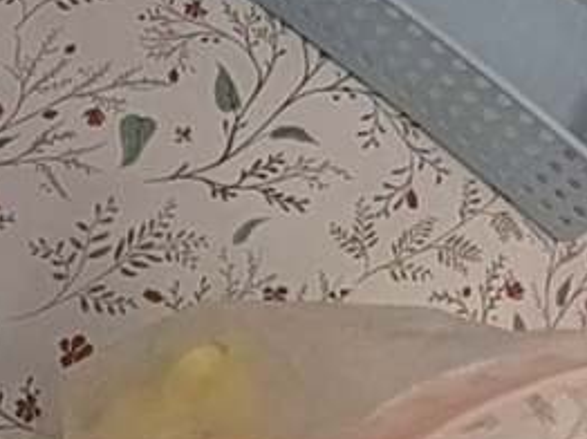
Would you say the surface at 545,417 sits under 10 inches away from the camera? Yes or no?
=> No.
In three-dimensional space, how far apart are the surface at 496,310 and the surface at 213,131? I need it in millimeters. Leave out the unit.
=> 188
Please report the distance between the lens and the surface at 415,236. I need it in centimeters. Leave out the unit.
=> 42.6
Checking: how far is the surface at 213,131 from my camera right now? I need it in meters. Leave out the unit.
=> 0.418
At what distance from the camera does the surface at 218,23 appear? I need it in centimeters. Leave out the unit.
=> 44.6
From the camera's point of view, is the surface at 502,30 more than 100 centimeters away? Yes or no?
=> No.
